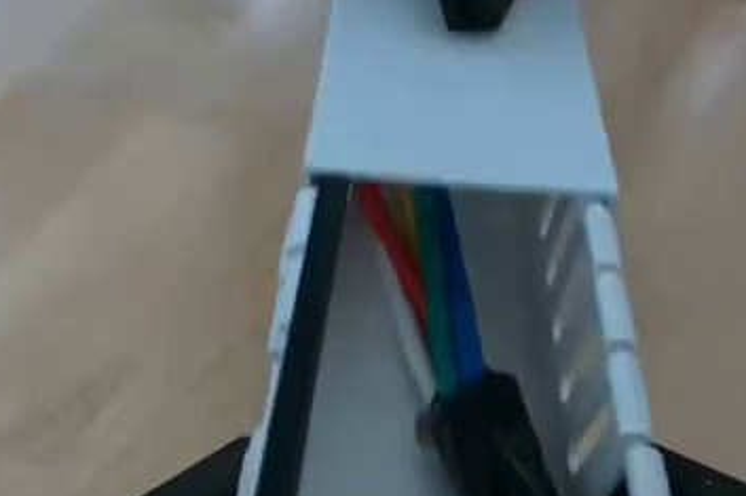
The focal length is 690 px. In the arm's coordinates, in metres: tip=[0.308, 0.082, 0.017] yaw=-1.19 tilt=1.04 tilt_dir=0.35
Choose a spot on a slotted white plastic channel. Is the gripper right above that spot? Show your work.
Slotted white plastic channel: pixel (457, 110)
Going straight down, the gripper lands at: (448, 469)
Offset right in the picture ≈ -0.001 m
Offset up in the picture ≈ 0.040 m
Picture right, in the arm's axes = (cos(yaw), sin(yaw)) = (cos(-1.19), sin(-1.19)) = (0.372, -0.928)
Picture up, in the arm's axes = (-sin(yaw), cos(yaw)) = (0.928, 0.372)
Move = offset right · picture right + offset up · picture up = -0.001 · (0.372, -0.928) + 0.040 · (0.928, 0.372) = (0.037, 0.016) m
Target = tip + move = (0.308, 0.082) + (0.037, 0.016) = (0.345, 0.098) m
Length of the move = √(0.037² + 0.016²) = 0.040 m
Lined up (within 0.02 m)? 0.040 ≥ 0.02, so no
